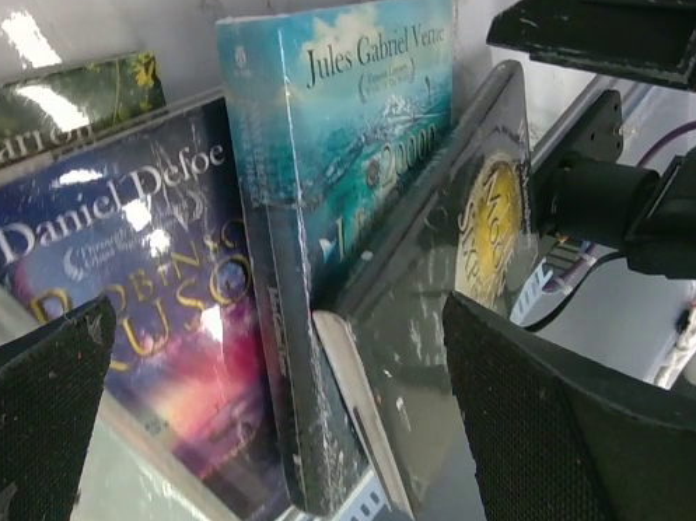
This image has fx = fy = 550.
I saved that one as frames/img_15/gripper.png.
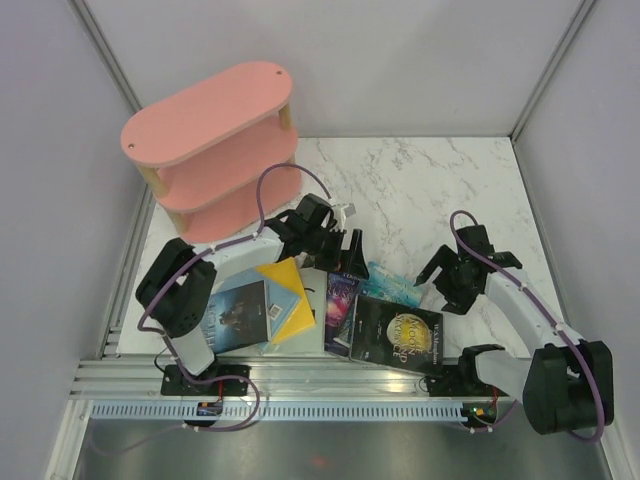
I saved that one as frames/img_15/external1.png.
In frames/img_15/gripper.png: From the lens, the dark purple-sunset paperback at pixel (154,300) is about 8.0 inches away.
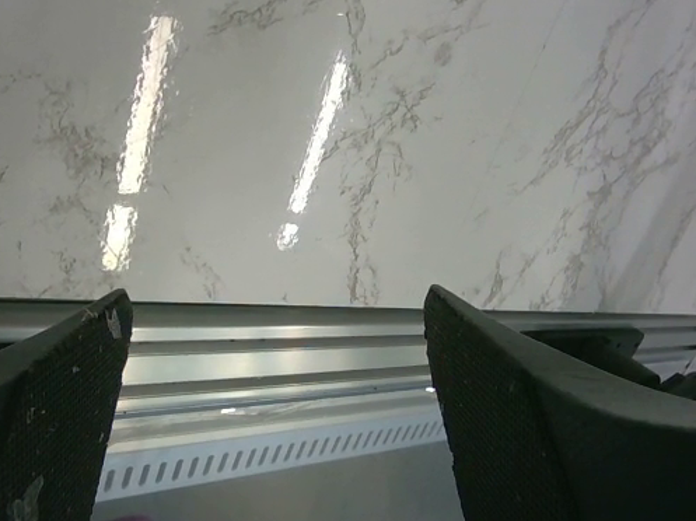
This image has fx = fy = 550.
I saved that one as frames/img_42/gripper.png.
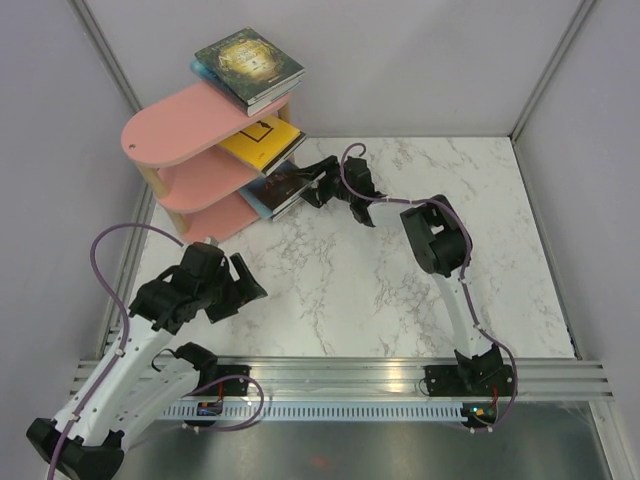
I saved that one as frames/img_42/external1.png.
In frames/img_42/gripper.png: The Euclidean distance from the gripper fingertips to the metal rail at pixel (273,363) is 8.6 inches.
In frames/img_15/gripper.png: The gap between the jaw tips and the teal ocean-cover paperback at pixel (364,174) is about 3.8 inches.
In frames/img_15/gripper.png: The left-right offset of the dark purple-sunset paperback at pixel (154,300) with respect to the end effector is 1.8 inches to the left.
